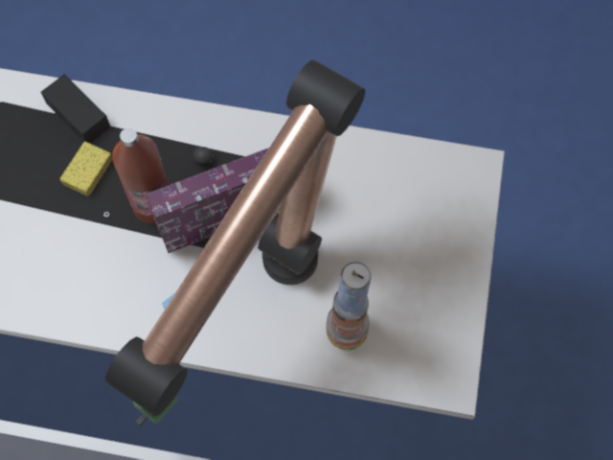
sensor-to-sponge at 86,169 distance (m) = 2.0
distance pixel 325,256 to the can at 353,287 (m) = 0.4
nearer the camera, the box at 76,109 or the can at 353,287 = can
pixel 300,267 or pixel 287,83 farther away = pixel 287,83
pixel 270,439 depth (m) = 2.6
